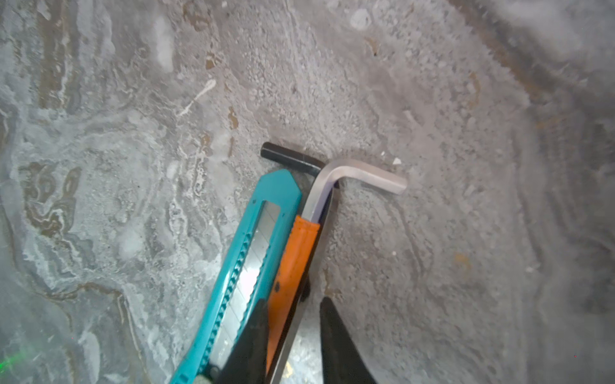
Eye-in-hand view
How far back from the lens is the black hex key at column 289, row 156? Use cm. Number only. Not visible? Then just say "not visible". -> 10.9
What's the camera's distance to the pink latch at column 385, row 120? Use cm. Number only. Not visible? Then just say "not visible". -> not visible
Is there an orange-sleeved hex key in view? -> yes
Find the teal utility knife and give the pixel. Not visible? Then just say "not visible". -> column 246, row 266
